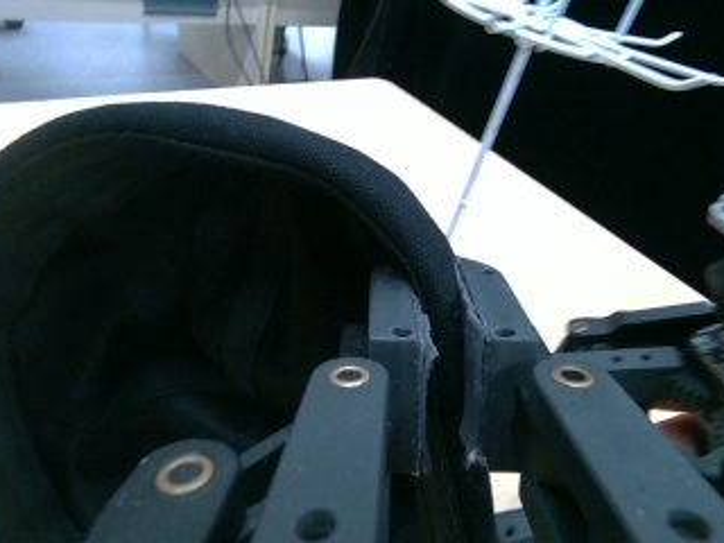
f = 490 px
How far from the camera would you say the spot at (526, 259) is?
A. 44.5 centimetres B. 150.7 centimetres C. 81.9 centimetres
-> A
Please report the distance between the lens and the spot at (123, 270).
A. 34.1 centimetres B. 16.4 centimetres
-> B
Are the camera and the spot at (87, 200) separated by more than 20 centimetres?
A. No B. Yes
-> A
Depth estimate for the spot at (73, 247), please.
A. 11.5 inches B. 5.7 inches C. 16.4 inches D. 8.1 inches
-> B
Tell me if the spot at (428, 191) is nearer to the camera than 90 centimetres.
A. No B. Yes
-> B
